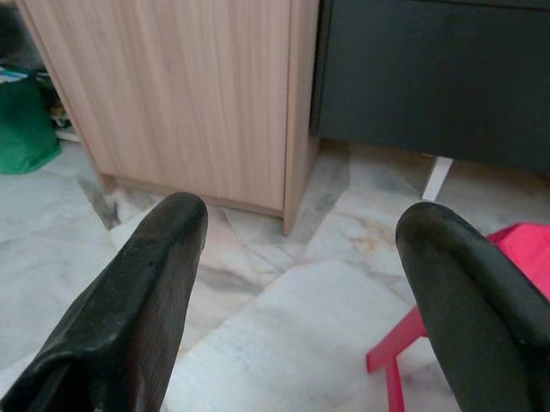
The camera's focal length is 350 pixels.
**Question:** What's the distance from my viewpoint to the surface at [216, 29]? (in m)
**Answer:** Depth: 0.604 m.

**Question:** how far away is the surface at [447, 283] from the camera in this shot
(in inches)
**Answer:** It's about 3.0 in away.

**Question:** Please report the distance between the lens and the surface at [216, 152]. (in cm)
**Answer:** It's roughly 79.7 cm from the lens.

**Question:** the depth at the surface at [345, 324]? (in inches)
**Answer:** 29.4 in.

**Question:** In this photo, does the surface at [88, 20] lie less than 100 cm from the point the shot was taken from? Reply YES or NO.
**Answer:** YES

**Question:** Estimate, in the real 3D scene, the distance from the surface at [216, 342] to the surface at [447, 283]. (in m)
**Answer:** I'd say 0.707 m.

